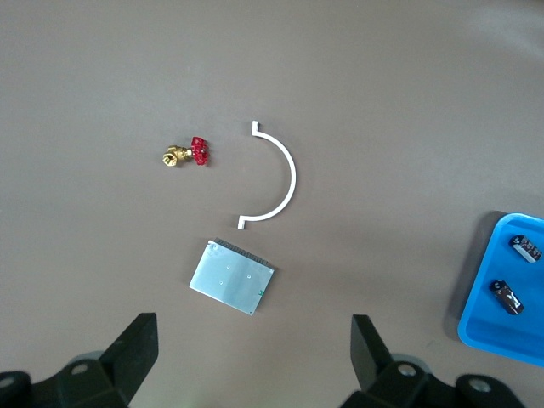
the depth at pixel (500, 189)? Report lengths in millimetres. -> approx. 605 millimetres
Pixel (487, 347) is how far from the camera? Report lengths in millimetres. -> approx. 610 millimetres
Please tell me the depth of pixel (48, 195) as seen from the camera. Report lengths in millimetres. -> approx. 629 millimetres
